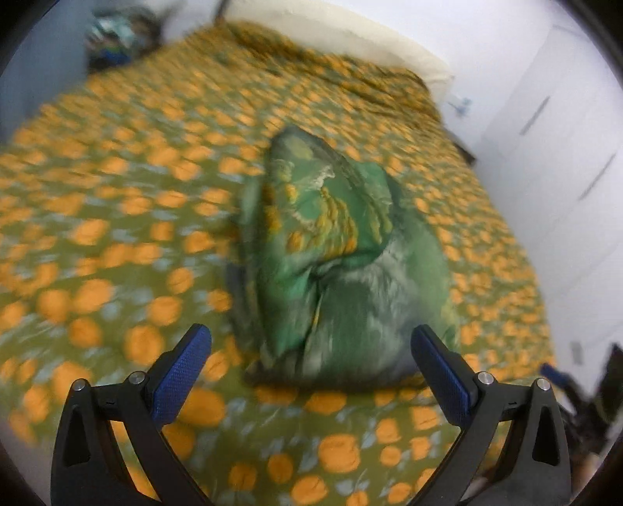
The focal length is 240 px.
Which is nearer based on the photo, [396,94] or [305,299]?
[305,299]

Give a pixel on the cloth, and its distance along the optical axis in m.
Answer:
[334, 256], 0.178 m

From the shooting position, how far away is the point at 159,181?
30.8 cm

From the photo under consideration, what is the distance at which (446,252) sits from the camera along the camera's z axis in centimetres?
47.9

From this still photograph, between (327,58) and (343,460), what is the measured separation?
55.90 inches

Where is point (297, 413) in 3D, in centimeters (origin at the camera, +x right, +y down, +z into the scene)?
(-1.2, 16.2, 21.7)

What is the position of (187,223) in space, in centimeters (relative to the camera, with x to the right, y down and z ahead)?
(-16.2, -4.9, 29.0)

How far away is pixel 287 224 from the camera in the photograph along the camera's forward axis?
0.564 feet

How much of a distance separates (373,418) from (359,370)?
0.15 m

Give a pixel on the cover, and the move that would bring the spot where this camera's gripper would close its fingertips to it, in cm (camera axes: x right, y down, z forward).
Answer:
(116, 233), offset (-25.1, -7.0, 10.8)

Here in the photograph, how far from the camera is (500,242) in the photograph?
650 mm

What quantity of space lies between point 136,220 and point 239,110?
420 mm

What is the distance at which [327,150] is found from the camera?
221mm

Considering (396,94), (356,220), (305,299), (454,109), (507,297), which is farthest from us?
(454,109)

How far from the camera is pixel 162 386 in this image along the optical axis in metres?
0.06

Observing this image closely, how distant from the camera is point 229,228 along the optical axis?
0.31 m

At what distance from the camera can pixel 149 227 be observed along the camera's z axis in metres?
0.26

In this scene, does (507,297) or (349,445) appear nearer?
(349,445)
